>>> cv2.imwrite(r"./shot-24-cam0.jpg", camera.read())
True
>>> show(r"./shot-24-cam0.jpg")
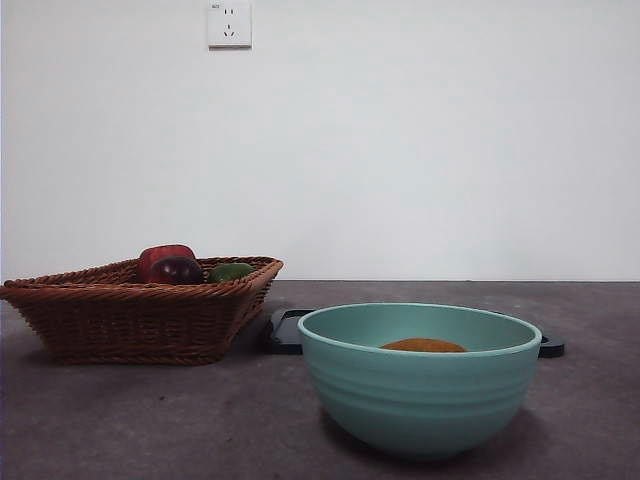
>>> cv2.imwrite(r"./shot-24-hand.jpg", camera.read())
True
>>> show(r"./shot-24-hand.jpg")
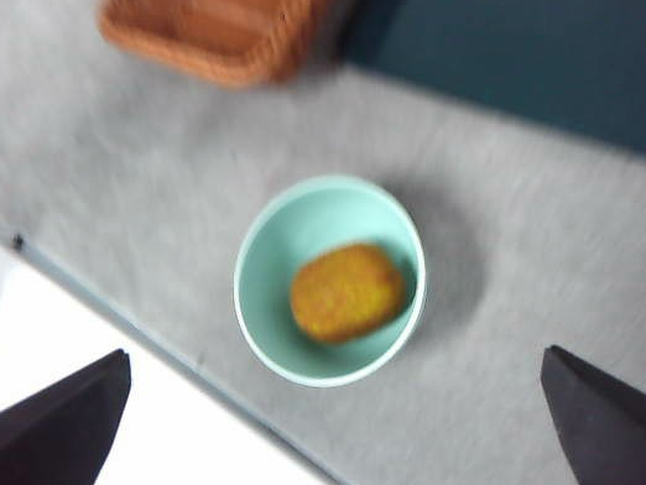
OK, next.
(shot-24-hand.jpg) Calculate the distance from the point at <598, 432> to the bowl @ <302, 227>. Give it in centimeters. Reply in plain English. The point at <598, 432> and the bowl @ <302, 227> sit about 27.3 centimetres from each other.
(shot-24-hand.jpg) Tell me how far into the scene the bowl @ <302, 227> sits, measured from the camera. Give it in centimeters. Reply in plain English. The bowl @ <302, 227> is at a depth of 36.1 centimetres.
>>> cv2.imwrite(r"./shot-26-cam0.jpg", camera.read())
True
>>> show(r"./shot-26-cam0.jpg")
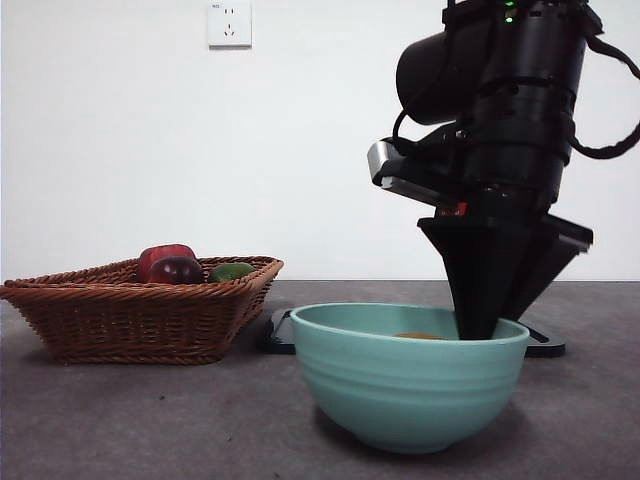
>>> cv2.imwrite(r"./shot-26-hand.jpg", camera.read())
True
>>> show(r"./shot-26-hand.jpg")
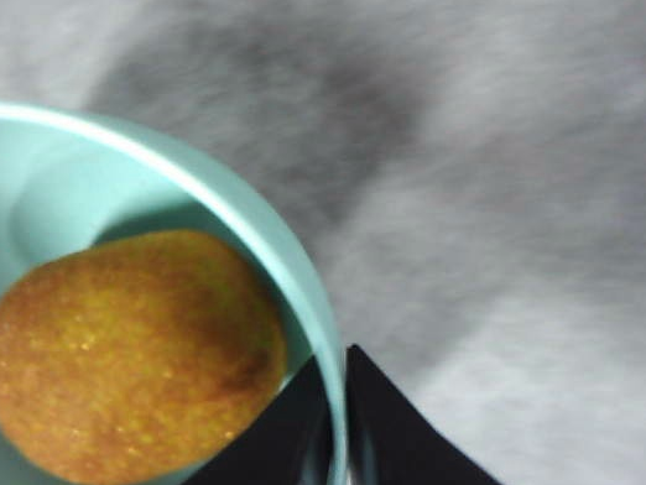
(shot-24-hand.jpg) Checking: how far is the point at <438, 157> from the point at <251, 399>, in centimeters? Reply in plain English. The distance from the point at <438, 157> to the point at <251, 399> is 20.5 centimetres.
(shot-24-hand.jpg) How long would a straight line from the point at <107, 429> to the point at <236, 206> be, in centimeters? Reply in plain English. The vector from the point at <107, 429> to the point at <236, 206> has a length of 31.8 centimetres.
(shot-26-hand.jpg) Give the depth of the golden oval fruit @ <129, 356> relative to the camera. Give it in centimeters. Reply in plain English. From the lens, the golden oval fruit @ <129, 356> is about 11.8 centimetres away.
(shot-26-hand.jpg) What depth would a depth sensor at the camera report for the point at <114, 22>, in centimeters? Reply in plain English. Looking through the camera, the point at <114, 22> is about 13.9 centimetres away.
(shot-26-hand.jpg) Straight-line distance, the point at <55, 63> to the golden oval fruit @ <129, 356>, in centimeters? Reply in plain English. The direct distance between the point at <55, 63> and the golden oval fruit @ <129, 356> works out to 8.2 centimetres.
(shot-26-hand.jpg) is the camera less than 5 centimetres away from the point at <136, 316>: No.
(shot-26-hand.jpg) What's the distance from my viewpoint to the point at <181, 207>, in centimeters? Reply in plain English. Seen from the camera, the point at <181, 207> lies at a depth of 13.9 centimetres.
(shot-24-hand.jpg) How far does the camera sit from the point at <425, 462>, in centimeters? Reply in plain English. The camera depth at the point at <425, 462> is 32.6 centimetres.
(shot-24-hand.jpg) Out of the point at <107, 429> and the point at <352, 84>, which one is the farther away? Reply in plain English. Of the point at <107, 429> and the point at <352, 84>, the camera is farther from the point at <352, 84>.
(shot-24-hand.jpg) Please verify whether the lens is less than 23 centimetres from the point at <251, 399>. No.
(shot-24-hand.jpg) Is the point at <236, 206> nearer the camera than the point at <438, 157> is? No.
